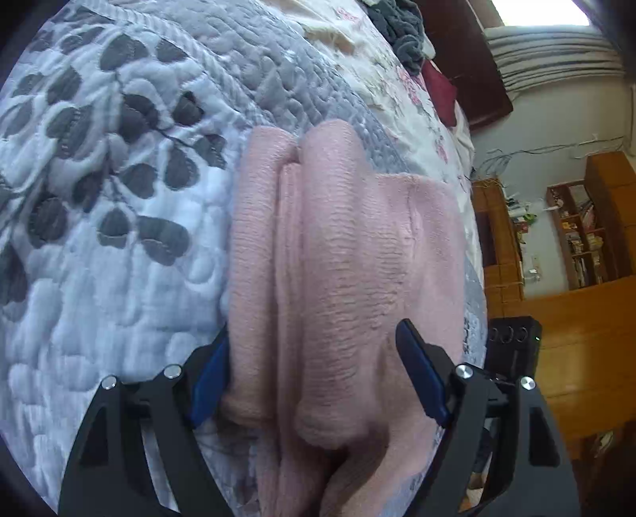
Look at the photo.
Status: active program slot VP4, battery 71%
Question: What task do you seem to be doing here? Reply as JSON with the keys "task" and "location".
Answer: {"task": "folding or handling a garment", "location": "on a bed"}

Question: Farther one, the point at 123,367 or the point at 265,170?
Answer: the point at 265,170

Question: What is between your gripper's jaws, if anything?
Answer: A pink knitted garment

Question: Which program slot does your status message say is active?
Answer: The active program slot is VP4.

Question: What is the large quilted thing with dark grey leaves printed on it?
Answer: A bedspread

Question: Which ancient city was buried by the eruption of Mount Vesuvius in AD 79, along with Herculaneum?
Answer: Pompeii was buried by the eruption of Mount Vesuvius in AD 79.

